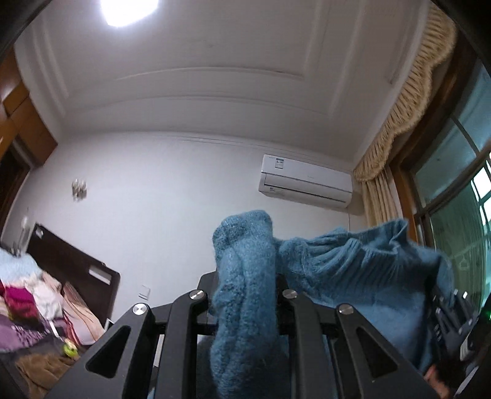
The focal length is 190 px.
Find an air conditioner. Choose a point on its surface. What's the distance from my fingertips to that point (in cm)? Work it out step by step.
Where the fingertips would meet: at (241, 259), depth ~ 13.1 cm
Air conditioner: at (305, 181), depth ~ 139.9 cm
Ahead = object depth - fingertip depth = 139.9 - 13.1 = 126.8 cm
Right of the fingertips ~ 49.5 cm
Down from the fingertips ~ -25.7 cm
Straight-line distance = sqrt(ahead**2 + right**2 + down**2) = sqrt(126.8**2 + 49.5**2 + (-25.7)**2) = 138.5 cm
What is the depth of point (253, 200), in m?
1.56
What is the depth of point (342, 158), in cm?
171.5
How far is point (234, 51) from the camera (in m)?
1.07
